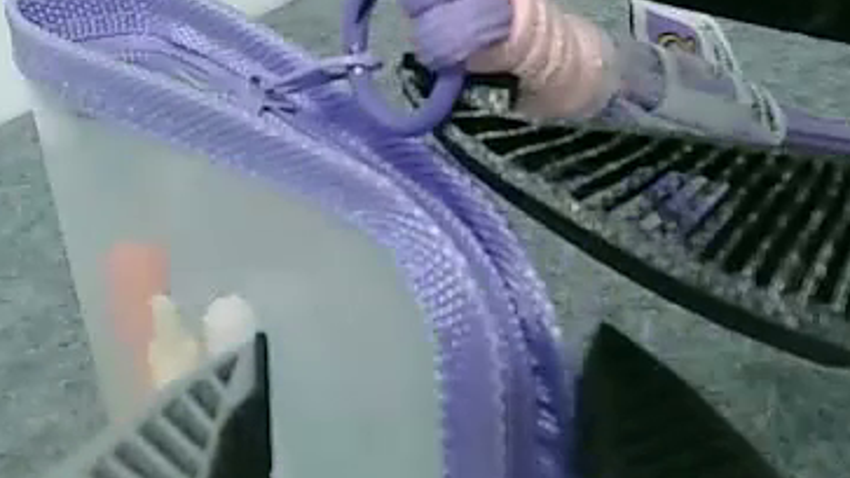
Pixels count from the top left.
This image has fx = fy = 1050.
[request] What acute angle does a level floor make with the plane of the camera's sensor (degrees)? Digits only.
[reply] 48
